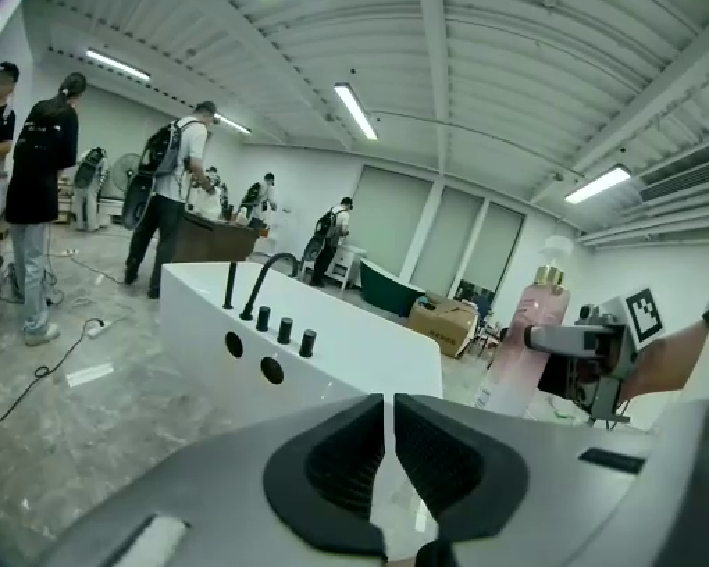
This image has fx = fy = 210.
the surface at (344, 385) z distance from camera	62 cm
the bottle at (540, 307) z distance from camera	18 cm
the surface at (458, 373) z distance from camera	212 cm
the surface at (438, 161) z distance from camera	331 cm
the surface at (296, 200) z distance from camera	477 cm
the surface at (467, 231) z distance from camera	372 cm
